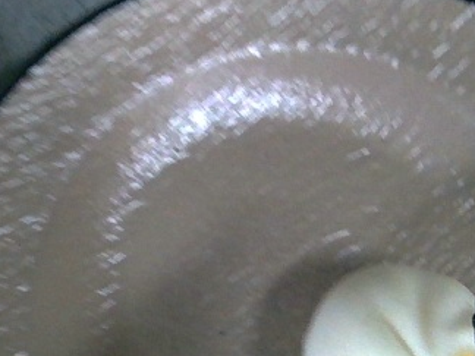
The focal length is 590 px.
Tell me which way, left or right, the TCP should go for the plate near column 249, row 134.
That's right.
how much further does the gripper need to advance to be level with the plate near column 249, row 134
Close to 10 centimeters.
